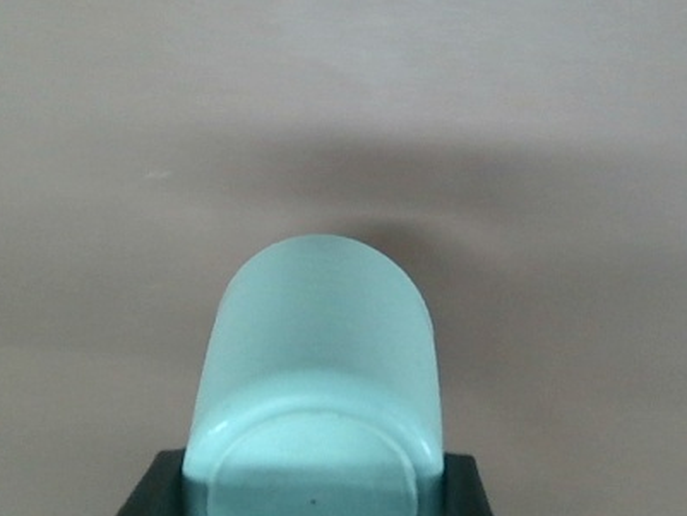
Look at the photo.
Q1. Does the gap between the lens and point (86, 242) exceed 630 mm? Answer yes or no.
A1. no

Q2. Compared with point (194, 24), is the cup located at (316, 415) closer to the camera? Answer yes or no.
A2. yes

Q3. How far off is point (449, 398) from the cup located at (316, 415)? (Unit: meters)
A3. about 0.218 m

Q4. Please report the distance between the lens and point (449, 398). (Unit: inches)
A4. about 13.5 in

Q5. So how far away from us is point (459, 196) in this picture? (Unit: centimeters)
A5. about 31.8 cm

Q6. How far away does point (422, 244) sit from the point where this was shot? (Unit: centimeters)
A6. about 32.5 cm

